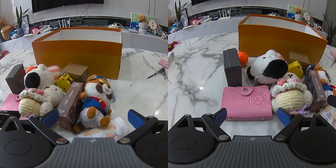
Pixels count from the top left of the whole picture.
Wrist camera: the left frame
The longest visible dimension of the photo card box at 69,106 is 10.0 cm.
